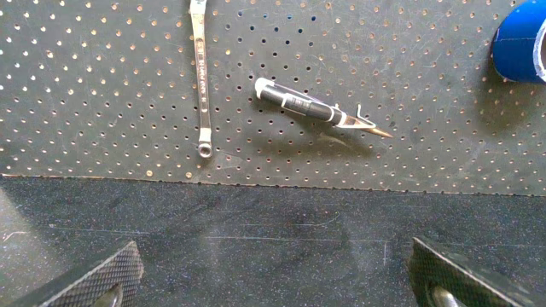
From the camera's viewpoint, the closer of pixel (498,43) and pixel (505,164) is pixel (498,43).
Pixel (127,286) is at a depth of 3.6 inches.
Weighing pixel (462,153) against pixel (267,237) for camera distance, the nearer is pixel (267,237).
